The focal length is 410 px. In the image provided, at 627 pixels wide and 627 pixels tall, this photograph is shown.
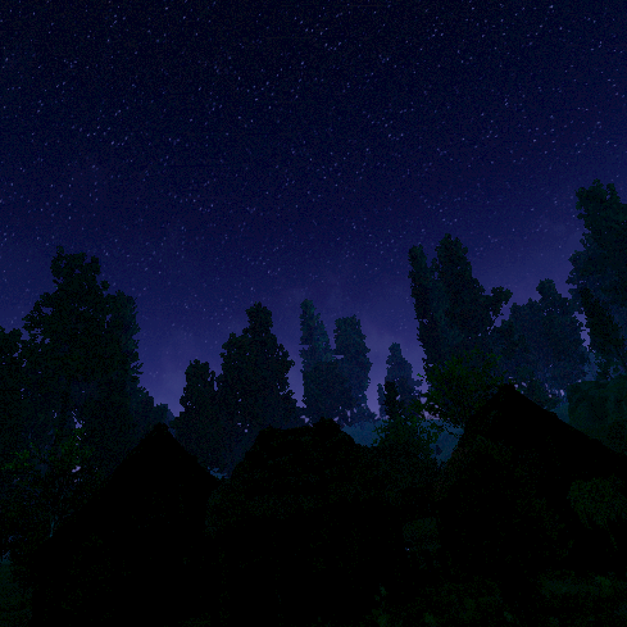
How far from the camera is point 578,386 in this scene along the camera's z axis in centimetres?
7234

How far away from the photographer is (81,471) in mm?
44169

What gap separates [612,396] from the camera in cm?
6281

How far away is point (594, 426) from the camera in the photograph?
2292 inches

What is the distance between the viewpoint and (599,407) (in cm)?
6540

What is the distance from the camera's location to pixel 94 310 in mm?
81342
